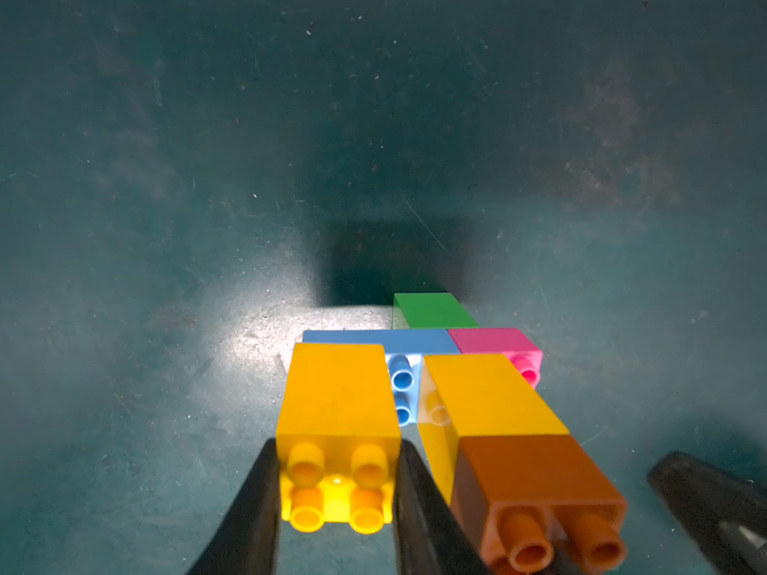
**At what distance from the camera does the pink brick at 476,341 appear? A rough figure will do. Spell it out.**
Twelve centimetres.

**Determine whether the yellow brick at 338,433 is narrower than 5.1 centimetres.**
Yes.

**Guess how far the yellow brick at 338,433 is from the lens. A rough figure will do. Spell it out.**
Eight centimetres.

